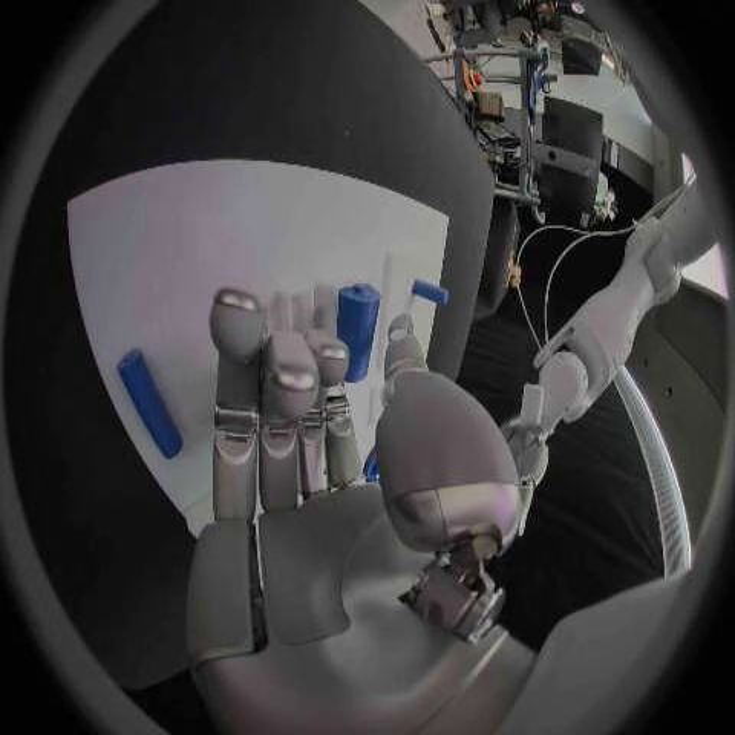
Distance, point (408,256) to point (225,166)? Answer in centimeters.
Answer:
about 18.1 cm
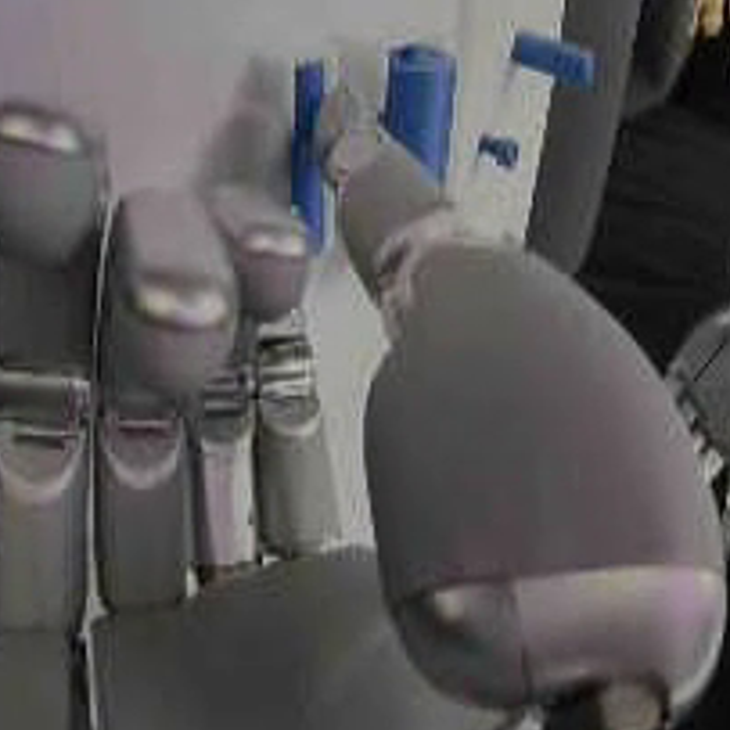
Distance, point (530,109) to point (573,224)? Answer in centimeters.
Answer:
about 31.7 cm
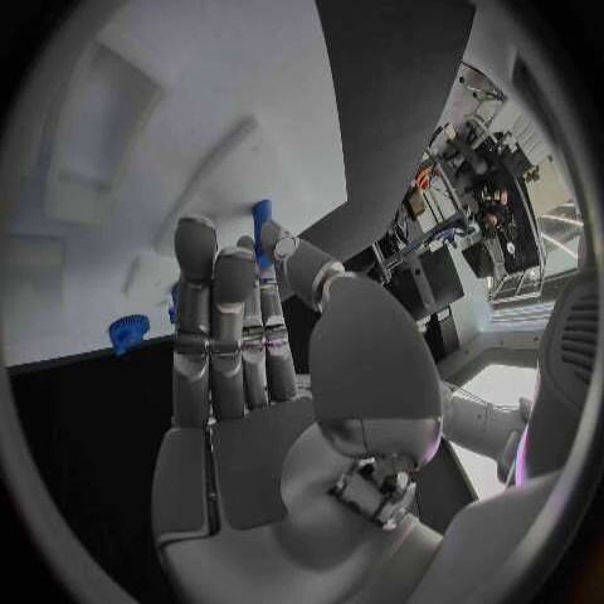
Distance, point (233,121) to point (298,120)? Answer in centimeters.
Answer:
about 4.1 cm
